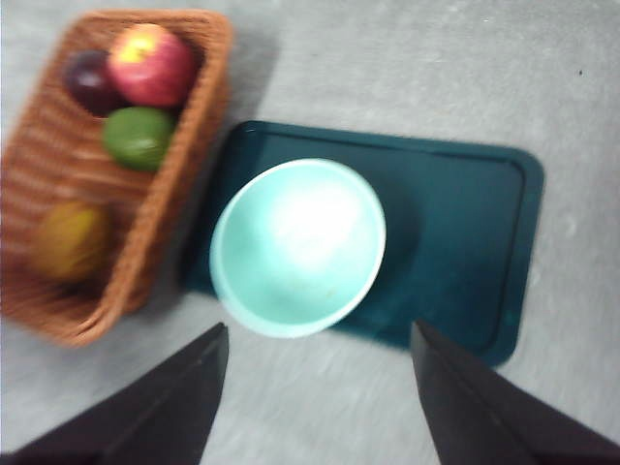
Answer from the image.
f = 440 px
<question>Next, the distance between the red fruit at (150,65) and the woven wicker basket at (185,165).</question>
<answer>Best guess: 3.5 inches.</answer>
<question>Depth estimate for the golden fruit at (68,239), please.</question>
<answer>The camera is 13.9 inches from the golden fruit at (68,239).</answer>
<question>Find the depth of the green fruit at (139,139).</question>
<answer>The green fruit at (139,139) sits about 14.4 inches away.</answer>
<question>Tell me how far into the scene the point at (334,147) sits, measured from the camera.</question>
<answer>14.8 inches from the camera.</answer>
<question>Find which of the point at (388,431) and the point at (94,209) lies farther from the camera.</question>
<answer>Looks like the point at (94,209).</answer>
<question>What's the depth to the woven wicker basket at (185,165)?</question>
<answer>That's 14.4 inches.</answer>
